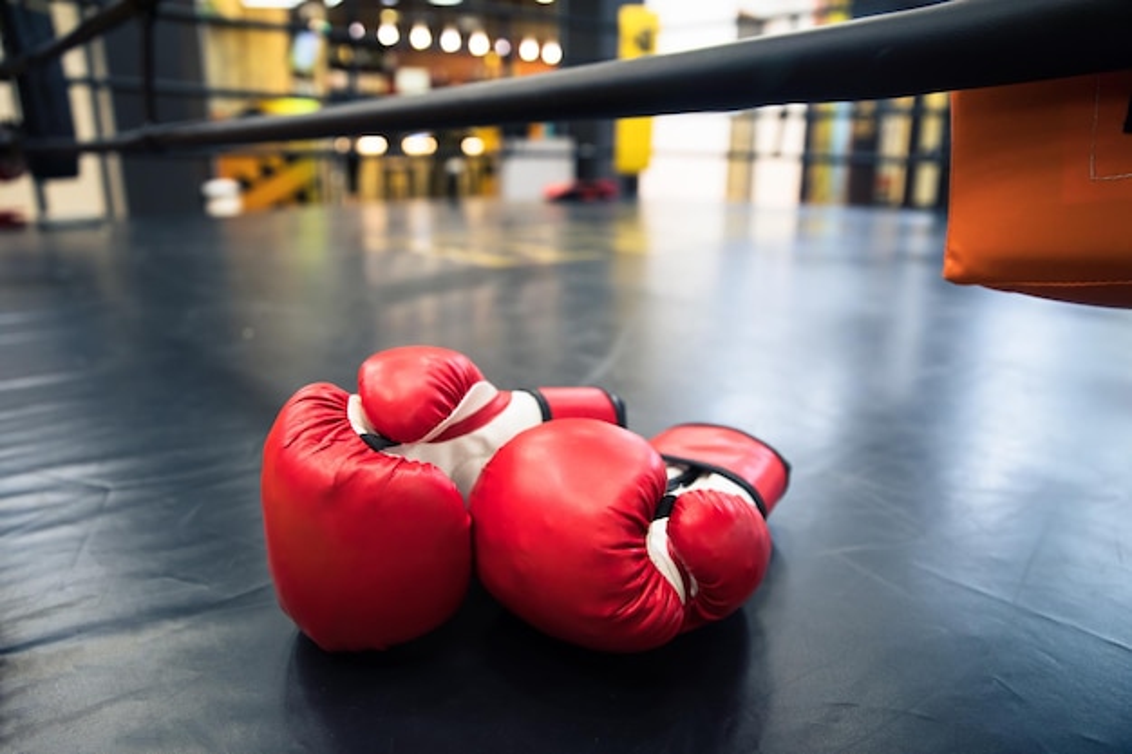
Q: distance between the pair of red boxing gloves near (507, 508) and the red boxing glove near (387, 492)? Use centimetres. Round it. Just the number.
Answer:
8
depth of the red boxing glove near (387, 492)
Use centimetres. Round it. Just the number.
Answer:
57
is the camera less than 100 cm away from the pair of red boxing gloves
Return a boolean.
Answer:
true
